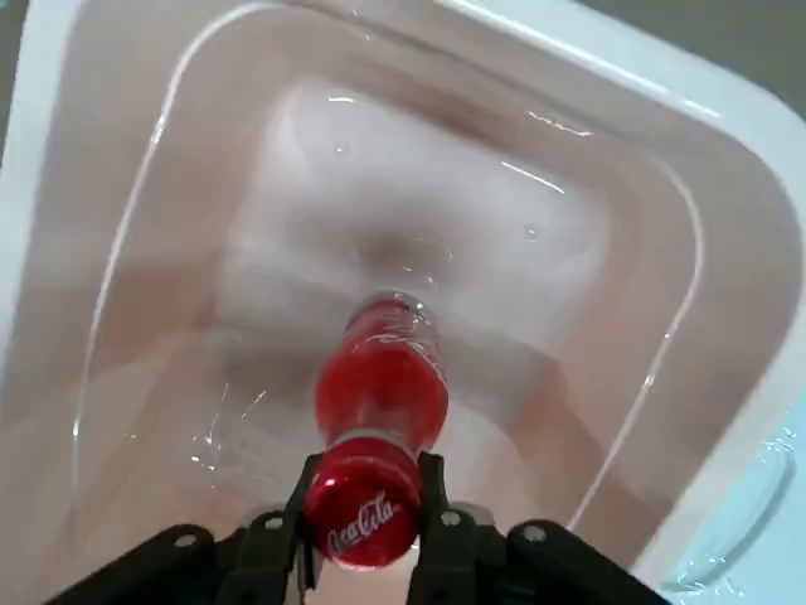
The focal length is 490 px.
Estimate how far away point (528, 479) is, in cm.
25.8
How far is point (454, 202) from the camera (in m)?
0.26
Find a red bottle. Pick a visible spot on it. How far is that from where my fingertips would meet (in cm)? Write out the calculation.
Where the fingertips would meet: at (377, 475), depth: about 15.6 cm
Red bottle: at (382, 391), depth: about 17.1 cm
Ahead = object depth - fingertip depth = 17.1 - 15.6 = 1.5 cm
Right of the fingertips: about 0.1 cm
Down from the fingertips: about -2.4 cm
Straight-line distance = sqrt(ahead^2 + right^2 + down^2) = sqrt(1.5^2 + 0.1^2 + (-2.4)^2) = 2.8 cm
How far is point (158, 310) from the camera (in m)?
0.24
